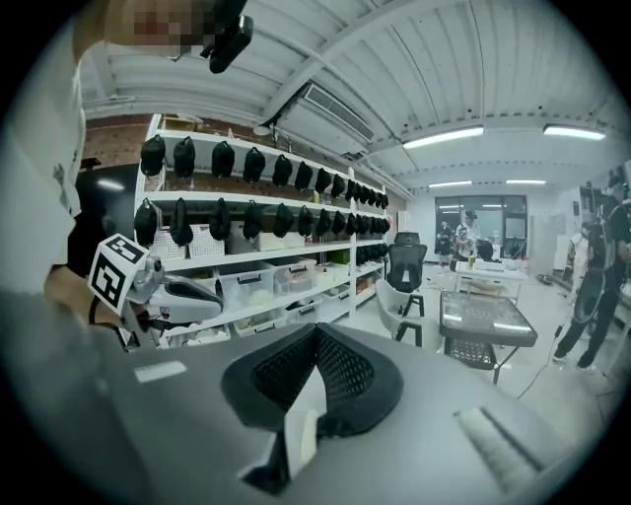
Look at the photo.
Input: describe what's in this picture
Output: A fisheye view of a bright workshop-like room, with white shelves holding rows of black items and plastic boxes, a person at left with a marker cube by their wrist, and chairs, tables and other people further back.
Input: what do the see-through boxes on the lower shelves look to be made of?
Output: They look like clear plastic.
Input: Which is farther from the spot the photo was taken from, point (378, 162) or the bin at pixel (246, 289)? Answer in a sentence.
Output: Of the two, point (378, 162) and the bin at pixel (246, 289), the farther is point (378, 162).
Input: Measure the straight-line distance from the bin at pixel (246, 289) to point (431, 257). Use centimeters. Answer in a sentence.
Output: The bin at pixel (246, 289) and point (431, 257) are 580 centimeters apart.
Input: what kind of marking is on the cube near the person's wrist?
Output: It has a black and white square fiducial-style pattern on its faces.
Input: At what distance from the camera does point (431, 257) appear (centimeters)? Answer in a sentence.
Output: The depth of point (431, 257) is 457 centimeters.
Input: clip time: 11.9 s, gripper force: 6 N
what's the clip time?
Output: The clip time is 11.9 s.
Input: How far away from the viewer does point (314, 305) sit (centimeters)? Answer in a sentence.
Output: From the viewpoint of this photo, point (314, 305) is 144 centimeters away.
